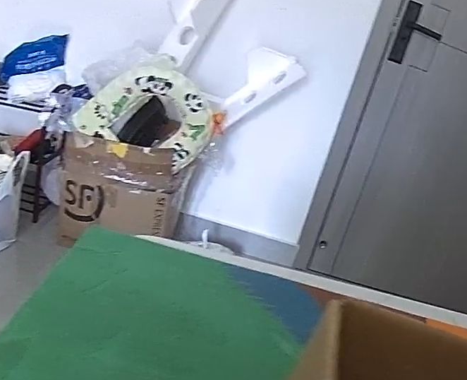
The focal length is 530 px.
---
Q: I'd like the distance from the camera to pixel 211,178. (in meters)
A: 2.01
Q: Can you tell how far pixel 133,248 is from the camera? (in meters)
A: 0.49
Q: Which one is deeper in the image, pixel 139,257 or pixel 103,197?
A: pixel 103,197
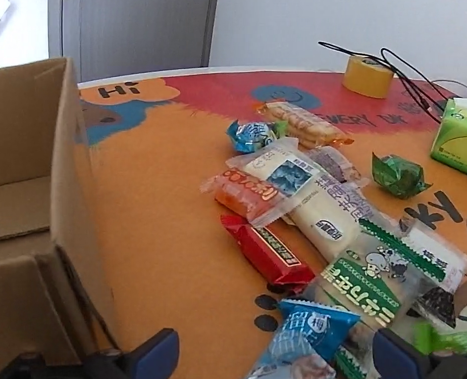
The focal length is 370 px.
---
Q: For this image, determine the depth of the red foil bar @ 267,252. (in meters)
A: 0.22
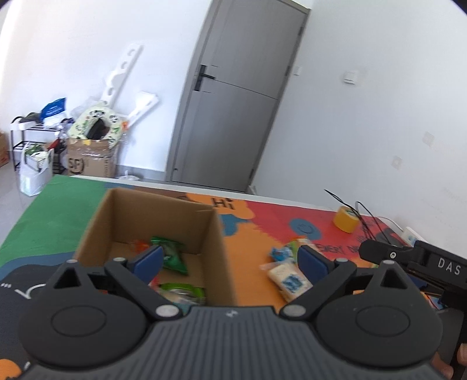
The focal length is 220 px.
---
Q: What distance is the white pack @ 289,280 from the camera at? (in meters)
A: 0.32
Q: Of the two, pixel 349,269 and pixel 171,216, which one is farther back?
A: pixel 171,216
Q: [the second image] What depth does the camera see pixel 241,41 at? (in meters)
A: 1.69
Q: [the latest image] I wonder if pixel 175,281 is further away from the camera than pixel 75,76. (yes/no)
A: no
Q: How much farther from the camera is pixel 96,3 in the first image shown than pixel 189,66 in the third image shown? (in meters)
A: 0.31
